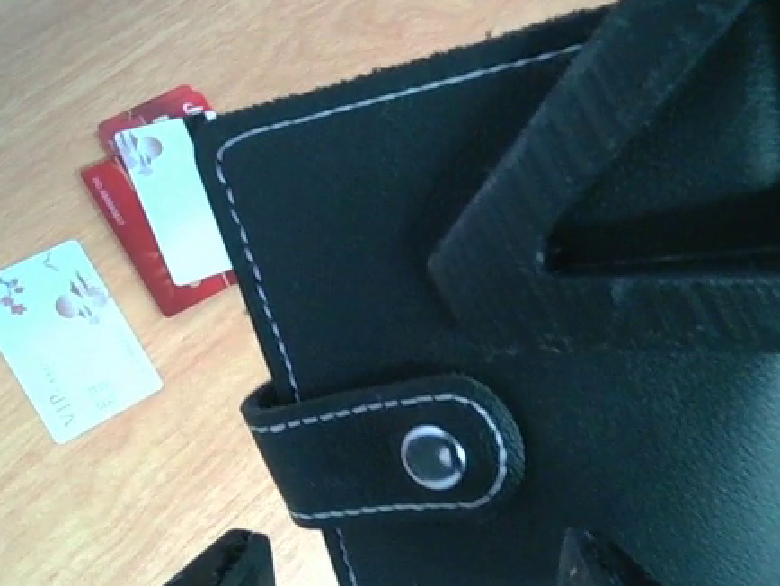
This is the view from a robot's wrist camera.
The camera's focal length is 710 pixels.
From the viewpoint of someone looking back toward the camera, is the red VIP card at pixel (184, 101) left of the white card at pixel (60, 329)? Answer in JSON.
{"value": "yes"}
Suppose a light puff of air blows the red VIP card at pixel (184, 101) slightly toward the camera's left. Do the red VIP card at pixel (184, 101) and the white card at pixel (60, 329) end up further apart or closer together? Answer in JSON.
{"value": "closer together"}
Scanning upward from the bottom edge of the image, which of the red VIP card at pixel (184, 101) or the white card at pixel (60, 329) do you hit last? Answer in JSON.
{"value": "the red VIP card"}
